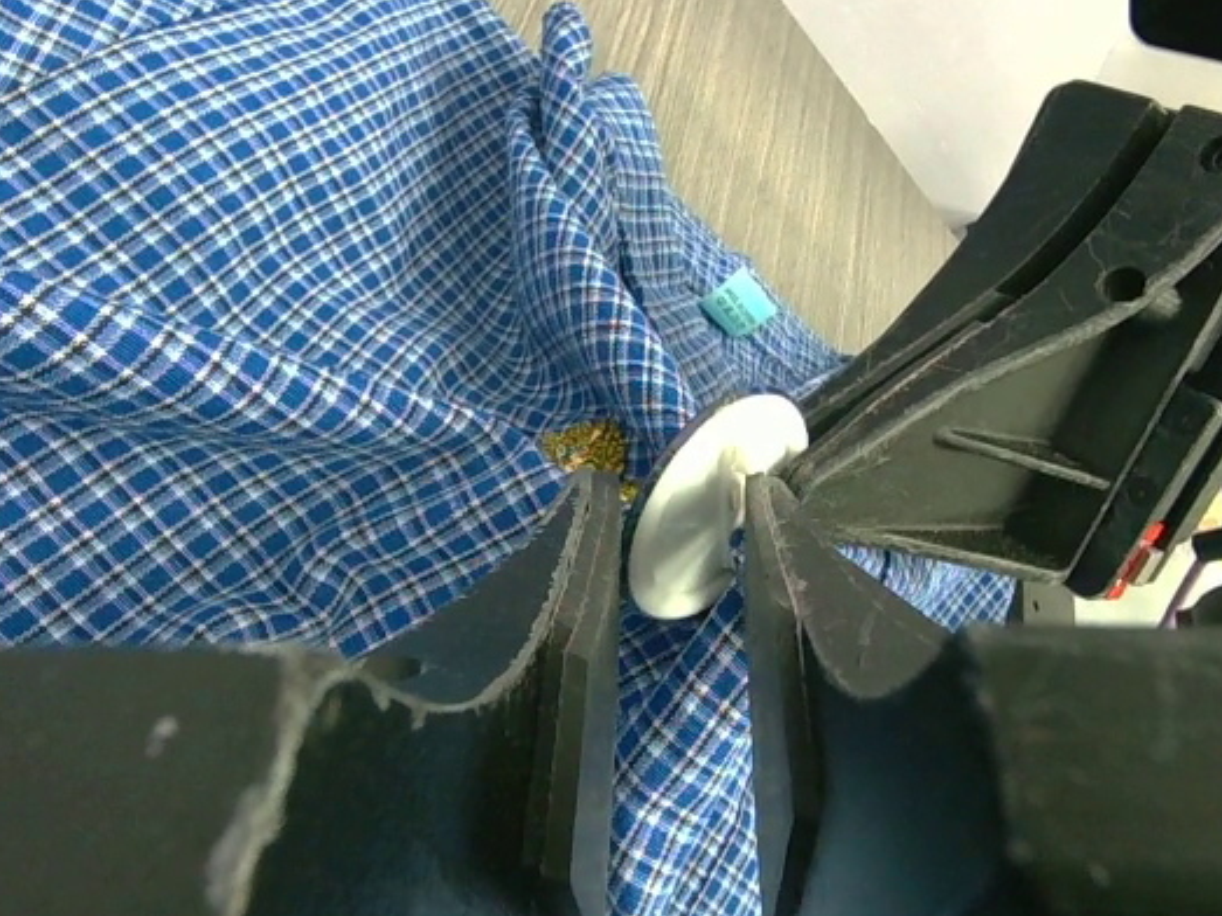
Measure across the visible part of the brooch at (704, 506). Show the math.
Real size ≈ 4.1 cm
Edge pixels: (647, 613), (766, 393)
Size in pixels = √((766 - 647)² + (613 - 393)²) = 250 px
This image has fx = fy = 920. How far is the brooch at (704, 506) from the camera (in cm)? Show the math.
Distance from the camera = focal length · real size / size in pixels = 920 · 4.1 / 250 = 15.1 cm
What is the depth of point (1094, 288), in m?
0.174
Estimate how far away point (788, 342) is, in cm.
34.0
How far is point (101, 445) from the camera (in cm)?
15.5
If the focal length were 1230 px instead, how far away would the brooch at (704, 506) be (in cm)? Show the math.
Distance from the camera = focal length · real size / size in pixels = 1230 · 4.1 / 250 = 20.2 cm
